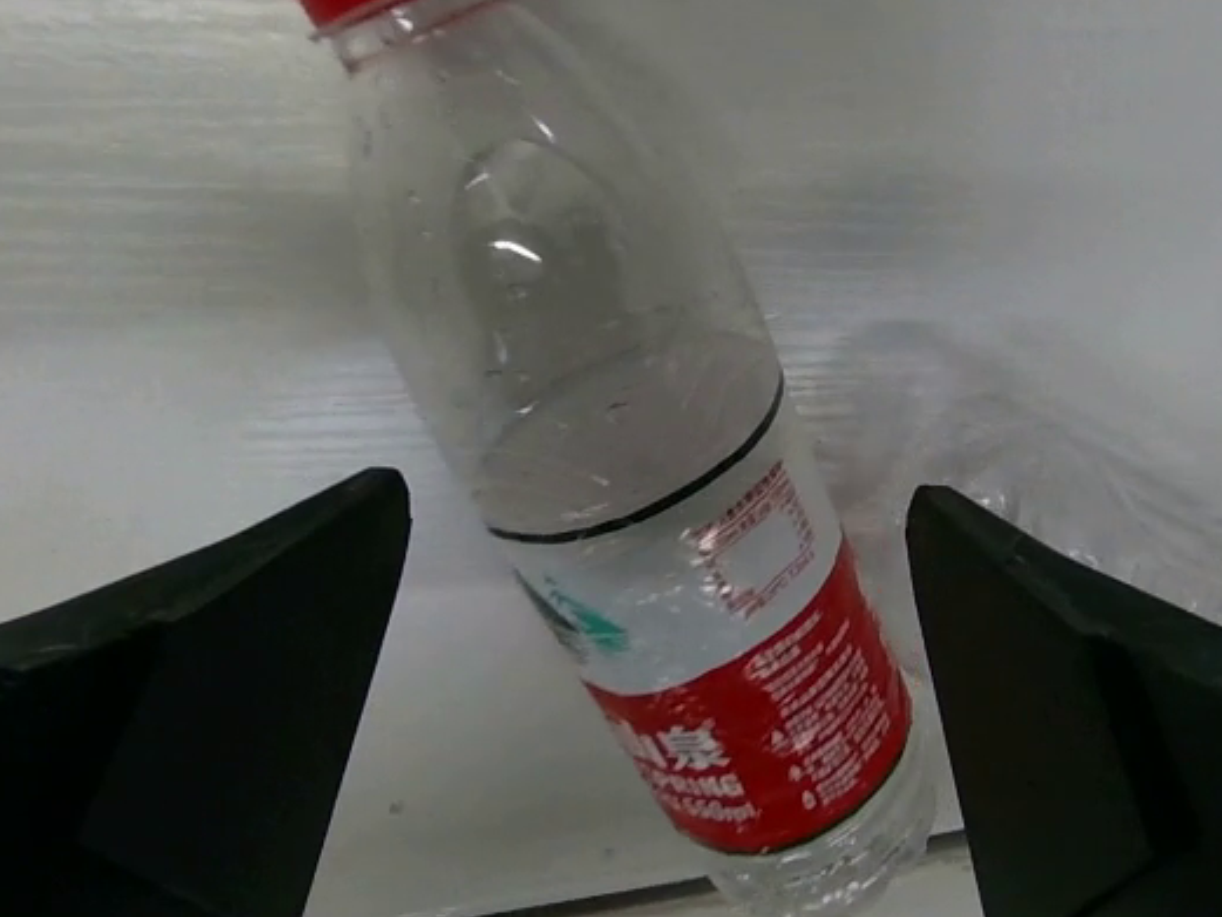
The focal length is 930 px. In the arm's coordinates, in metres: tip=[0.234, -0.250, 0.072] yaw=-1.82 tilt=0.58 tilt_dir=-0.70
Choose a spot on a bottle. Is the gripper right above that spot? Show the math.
Bottle: pixel (573, 322)
Going straight down, the gripper lands at: (652, 498)
Offset right in the image ≈ -0.010 m
Offset up in the image ≈ 0.028 m
Image right, in the arm's axes = (cos(yaw), sin(yaw)) = (cos(-1.82), sin(-1.82)) = (-0.247, -0.969)
Image up, in the arm's axes = (-sin(yaw), cos(yaw)) = (0.969, -0.247)
Move = offset right * image right + offset up * image up = -0.010 * (-0.247, -0.969) + 0.028 * (0.969, -0.247) = (0.030, 0.003) m
New position = tip + move = (0.234, -0.250) + (0.030, 0.003) = (0.264, -0.247) m
Length of the move = sqrt(0.030^2 + 0.003^2) = 0.030 m
Lined up (within 0.02 m)? 0.030 >= 0.02, so no
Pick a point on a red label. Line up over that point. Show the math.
Red label: pixel (770, 749)
Going straight down, the gripper lands at: (652, 498)
Offset right in the image ≈ 0.021 m
Offset up in the image ≈ -0.054 m
Image right, in the arm's axes = (cos(yaw), sin(yaw)) = (cos(-1.82), sin(-1.82)) = (-0.247, -0.969)
Image up, in the arm's axes = (-sin(yaw), cos(yaw)) = (0.969, -0.247)
Move = offset right * image right + offset up * image up = 0.021 * (-0.247, -0.969) + (-0.054) * (0.969, -0.247) = (-0.058, -0.007) m
New position = tip + move = (0.234, -0.250) + (-0.058, -0.007) = (0.176, -0.257) m
Length of the move = sqrt((-0.058)^2 + (-0.007)^2) = 0.058 m
Lined up to begin with (within 0.02 m)? 0.058 >= 0.02, so no
